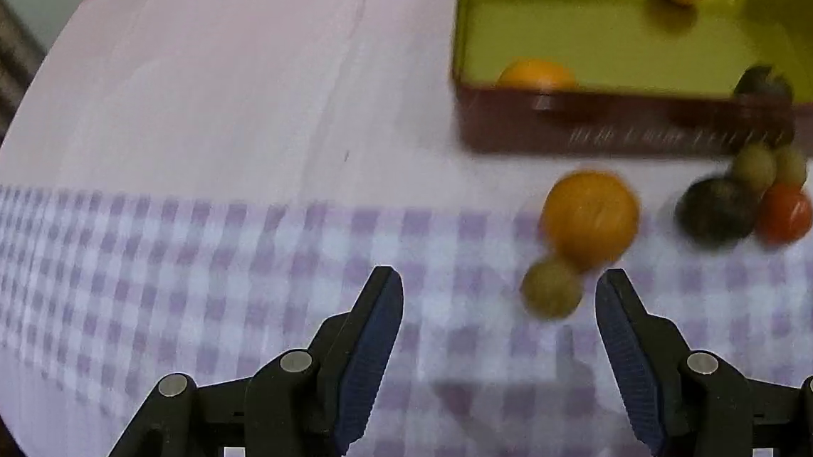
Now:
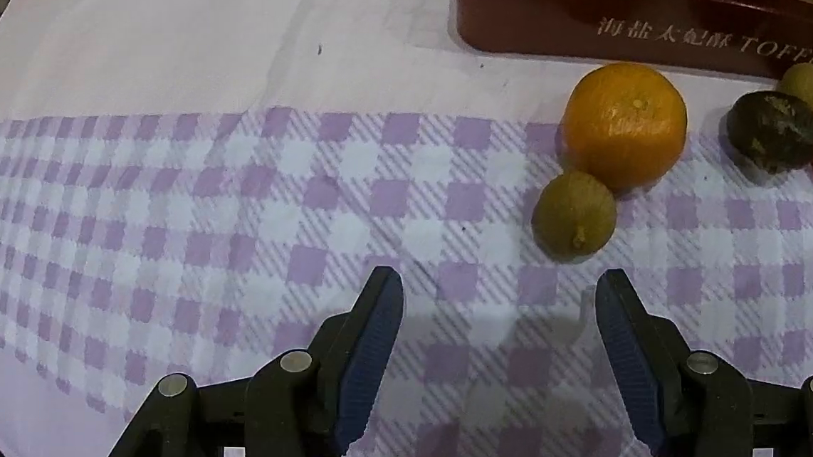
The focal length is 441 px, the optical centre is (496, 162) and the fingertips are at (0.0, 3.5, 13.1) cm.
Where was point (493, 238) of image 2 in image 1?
[490, 306]
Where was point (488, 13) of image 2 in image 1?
[482, 128]
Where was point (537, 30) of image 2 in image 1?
[522, 136]
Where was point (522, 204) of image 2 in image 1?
[512, 279]
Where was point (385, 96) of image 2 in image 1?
[402, 196]
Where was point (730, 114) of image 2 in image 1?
[682, 199]
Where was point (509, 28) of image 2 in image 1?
[499, 135]
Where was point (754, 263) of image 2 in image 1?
[703, 317]
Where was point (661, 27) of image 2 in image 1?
[624, 129]
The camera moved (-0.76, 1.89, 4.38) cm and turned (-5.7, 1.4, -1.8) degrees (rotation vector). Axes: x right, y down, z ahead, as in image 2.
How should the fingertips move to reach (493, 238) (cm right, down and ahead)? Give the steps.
Same point in image 1: (490, 306)
Lens distortion: too large to triangulate
Estimated depth ~ 14.1 cm
Right of the camera = (x - centre x) * depth / focal length = (493 - 496) * 14.1 / 441 = -0.1 cm
Down from the camera = (y - centre y) * depth / focal length = (238 - 162) * 14.1 / 441 = 2.4 cm
From the fingertips = (right, down, depth) - fingertips = (-0.1, 2.4, 14.1) - (0.0, 3.5, 13.1) = (-0.1, -1.1, 1.0) cm
If I closed now, would that point be between the fingertips? maybe
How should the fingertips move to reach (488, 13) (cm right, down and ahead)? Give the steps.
Same point in image 1: (482, 128)
Lens distortion: too large to triangulate
Estimated depth ~ 15.2 cm
Right of the camera ~ -0.3 cm
Down from the camera ~ -5.4 cm
From the fingertips = (right, down, depth) - fingertips = (-0.3, -5.4, 15.2) - (0.0, 3.5, 13.1) = (-0.3, -8.9, 2.1) cm
If I closed now, would that point be between the fingertips? no
